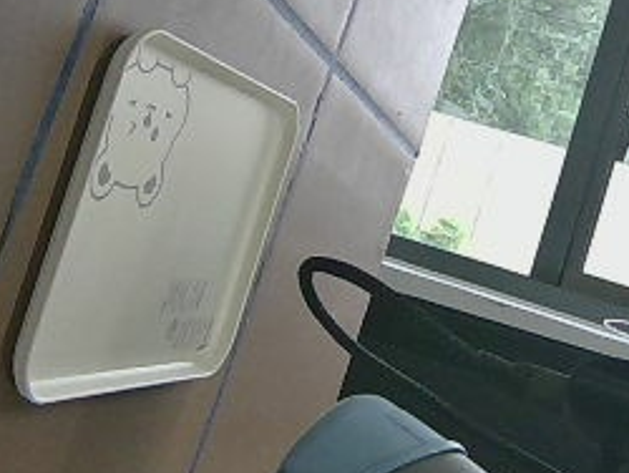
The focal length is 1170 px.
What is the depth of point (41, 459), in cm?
69.9
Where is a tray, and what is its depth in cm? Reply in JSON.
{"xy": [179, 172], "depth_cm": 77.5}
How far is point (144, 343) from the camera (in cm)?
79.0
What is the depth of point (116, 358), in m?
0.759
